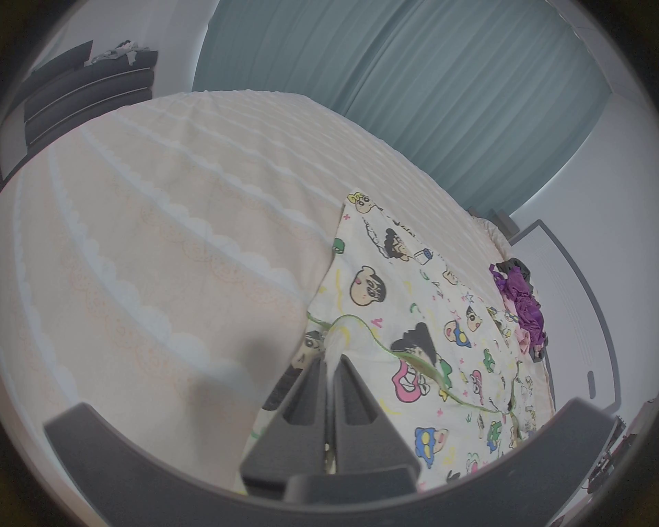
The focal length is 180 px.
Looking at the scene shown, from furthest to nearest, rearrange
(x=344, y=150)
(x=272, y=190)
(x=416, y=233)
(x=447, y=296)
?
1. (x=344, y=150)
2. (x=416, y=233)
3. (x=447, y=296)
4. (x=272, y=190)

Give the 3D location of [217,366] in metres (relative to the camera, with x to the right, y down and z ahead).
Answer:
(-0.065, 0.061, 0.085)

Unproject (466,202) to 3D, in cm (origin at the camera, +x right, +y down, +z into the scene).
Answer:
(127.6, -56.0, 133.6)

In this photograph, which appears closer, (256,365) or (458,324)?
(256,365)

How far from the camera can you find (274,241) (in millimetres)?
155

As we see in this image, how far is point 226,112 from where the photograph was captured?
278 mm

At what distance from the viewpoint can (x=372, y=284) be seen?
0.17m

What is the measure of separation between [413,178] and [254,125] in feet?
2.01

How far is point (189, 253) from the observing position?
11.3 centimetres

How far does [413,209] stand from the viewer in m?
0.40

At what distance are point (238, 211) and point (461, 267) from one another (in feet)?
1.45

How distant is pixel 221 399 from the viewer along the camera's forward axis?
7.6cm

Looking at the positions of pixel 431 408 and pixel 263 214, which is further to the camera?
pixel 263 214

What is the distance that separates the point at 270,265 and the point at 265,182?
4.62 inches

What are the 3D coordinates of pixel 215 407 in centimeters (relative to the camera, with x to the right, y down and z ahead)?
(-6.3, 8.0, 7.1)

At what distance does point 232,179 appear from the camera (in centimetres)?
17.4

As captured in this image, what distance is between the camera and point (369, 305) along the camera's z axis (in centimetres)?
15.7

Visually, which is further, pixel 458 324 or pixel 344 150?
pixel 344 150

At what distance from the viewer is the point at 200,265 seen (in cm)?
11.3

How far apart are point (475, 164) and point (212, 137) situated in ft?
5.47

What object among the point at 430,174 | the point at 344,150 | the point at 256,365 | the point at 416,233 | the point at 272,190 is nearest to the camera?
the point at 256,365

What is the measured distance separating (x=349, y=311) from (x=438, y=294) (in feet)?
0.47
